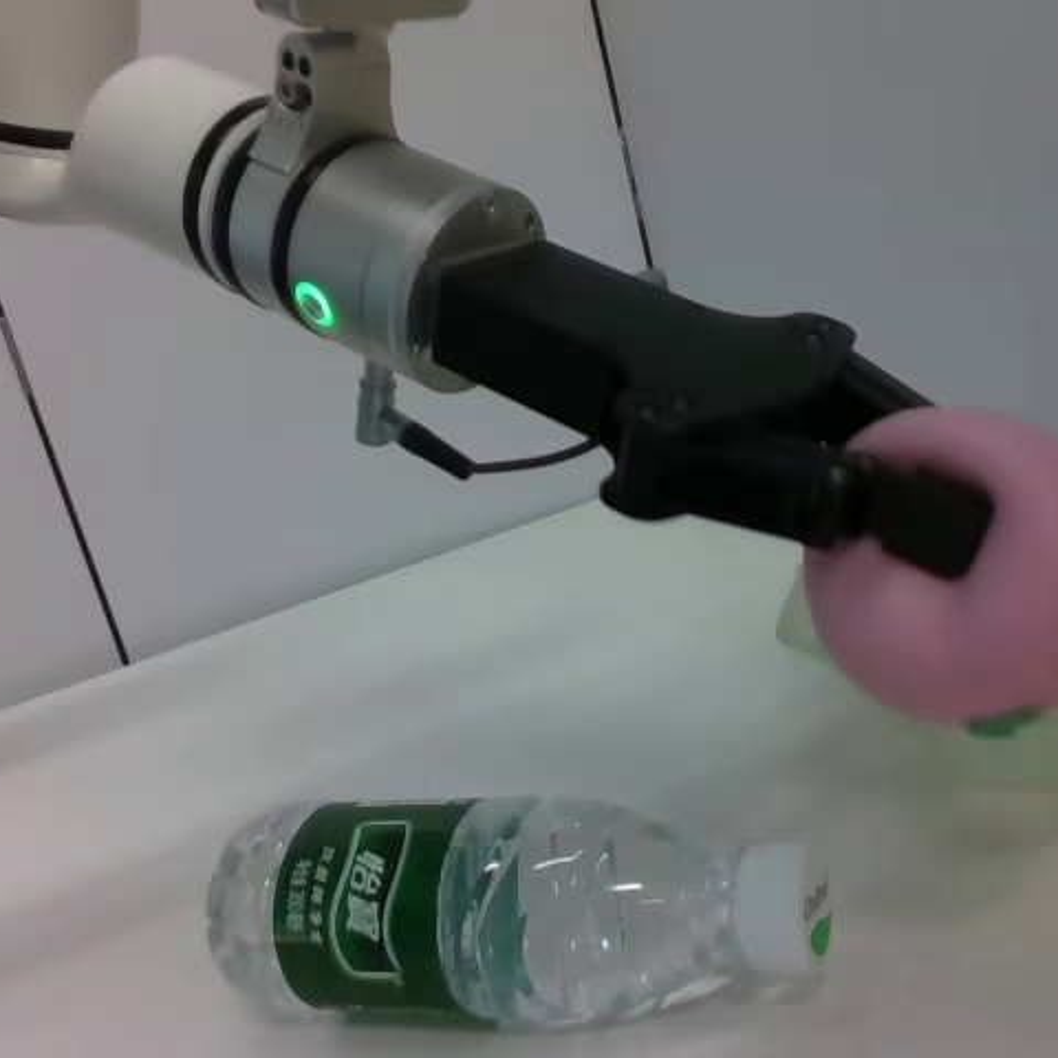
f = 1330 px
Question: Seen from the camera, in which direction would pushing the cap near 783,882 sideways never bring it nearer to the bottle near 514,913: left or right?
Answer: right

Question: If the image is cropped to the columns between its right edge and the cap near 783,882's center, is the bottle near 514,913's center inside the crop?
Answer: no

